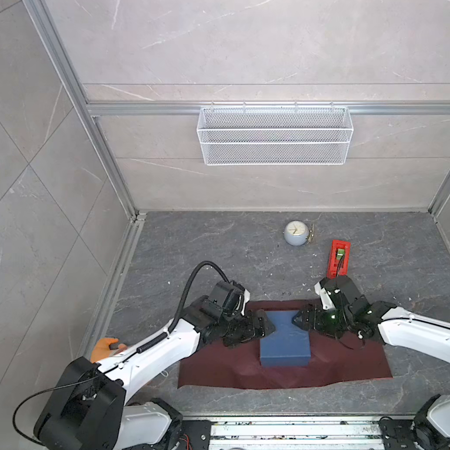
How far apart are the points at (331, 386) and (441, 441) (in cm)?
26.1
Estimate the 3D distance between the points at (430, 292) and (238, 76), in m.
0.871
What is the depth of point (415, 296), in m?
1.001
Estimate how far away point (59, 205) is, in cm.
84.2
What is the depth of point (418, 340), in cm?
55.8
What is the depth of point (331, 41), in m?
0.807
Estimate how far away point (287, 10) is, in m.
0.756
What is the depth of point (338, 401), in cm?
80.5
